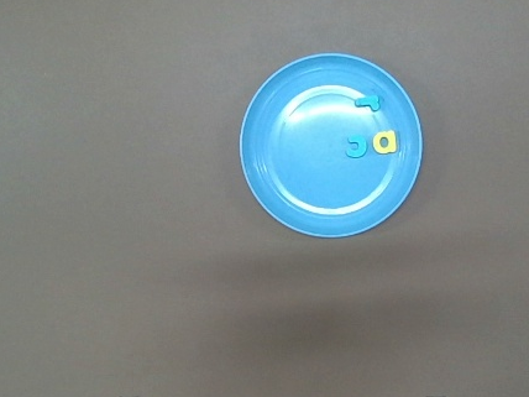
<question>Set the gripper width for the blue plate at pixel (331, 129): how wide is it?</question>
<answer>approx. 7.8 in</answer>
